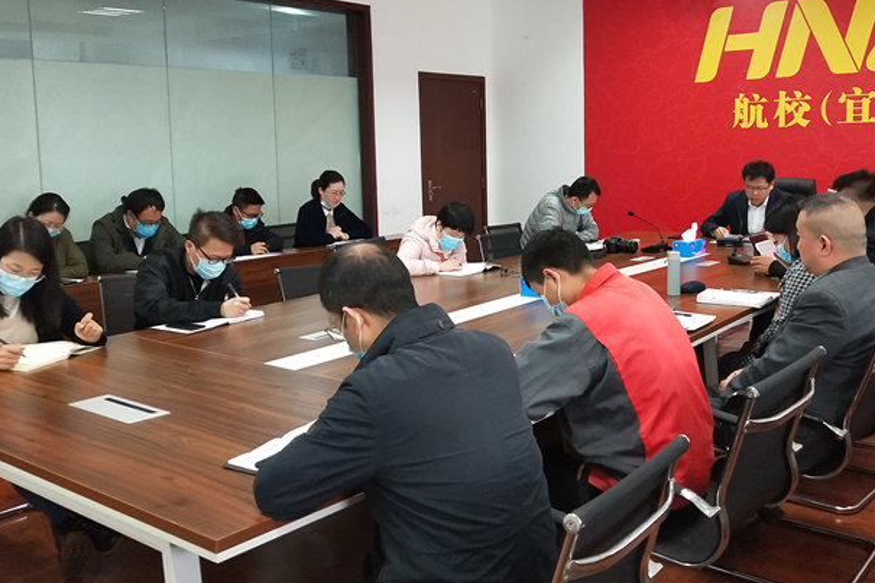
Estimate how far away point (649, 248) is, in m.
5.440
